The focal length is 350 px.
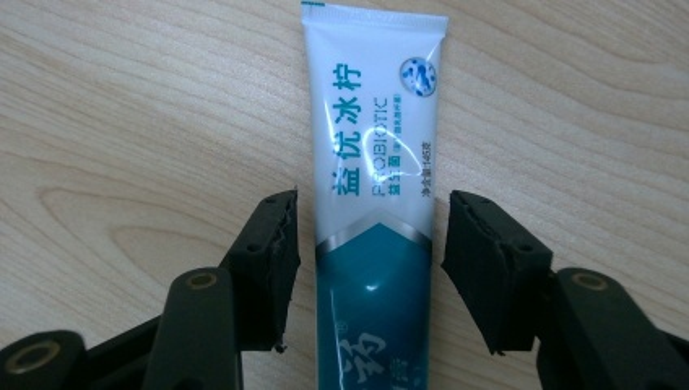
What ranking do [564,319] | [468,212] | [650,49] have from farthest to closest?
[650,49]
[468,212]
[564,319]

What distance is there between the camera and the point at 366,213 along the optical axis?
0.336 feet

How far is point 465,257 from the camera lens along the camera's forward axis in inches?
3.36

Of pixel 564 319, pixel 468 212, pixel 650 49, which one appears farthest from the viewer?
pixel 650 49

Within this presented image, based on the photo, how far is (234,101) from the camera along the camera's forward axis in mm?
120

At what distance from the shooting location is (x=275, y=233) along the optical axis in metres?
0.08

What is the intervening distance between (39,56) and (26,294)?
8.3cm

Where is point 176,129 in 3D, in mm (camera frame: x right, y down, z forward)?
(-57, -22, 121)

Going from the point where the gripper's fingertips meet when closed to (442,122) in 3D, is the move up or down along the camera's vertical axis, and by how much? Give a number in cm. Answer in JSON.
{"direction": "up", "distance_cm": 3.1}

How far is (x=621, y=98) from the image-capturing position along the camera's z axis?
0.385ft

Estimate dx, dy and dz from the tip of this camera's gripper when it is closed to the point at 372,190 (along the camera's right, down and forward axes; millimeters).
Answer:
(0, -8, -10)

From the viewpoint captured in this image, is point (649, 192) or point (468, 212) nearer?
point (468, 212)

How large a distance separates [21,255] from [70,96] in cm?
5.8

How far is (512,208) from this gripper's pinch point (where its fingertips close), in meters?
0.05

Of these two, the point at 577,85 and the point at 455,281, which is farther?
the point at 577,85

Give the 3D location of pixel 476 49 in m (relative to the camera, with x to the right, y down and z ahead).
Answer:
(0.045, -0.049, 0.118)

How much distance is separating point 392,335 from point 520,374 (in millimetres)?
56

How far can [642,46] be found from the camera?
117mm

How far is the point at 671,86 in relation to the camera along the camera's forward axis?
117 millimetres

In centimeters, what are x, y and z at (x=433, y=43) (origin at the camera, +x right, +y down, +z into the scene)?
(2.8, -4.7, 11.0)

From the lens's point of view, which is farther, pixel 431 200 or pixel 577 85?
pixel 577 85

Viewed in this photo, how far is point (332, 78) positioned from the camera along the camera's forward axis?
0.340 feet

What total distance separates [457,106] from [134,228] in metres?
0.12

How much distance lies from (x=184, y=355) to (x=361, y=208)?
62 millimetres

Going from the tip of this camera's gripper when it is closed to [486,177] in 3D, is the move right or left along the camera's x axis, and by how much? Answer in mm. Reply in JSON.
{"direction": "right", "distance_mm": 39}

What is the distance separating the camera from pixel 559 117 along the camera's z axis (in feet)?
0.39

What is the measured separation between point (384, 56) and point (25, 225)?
135 millimetres
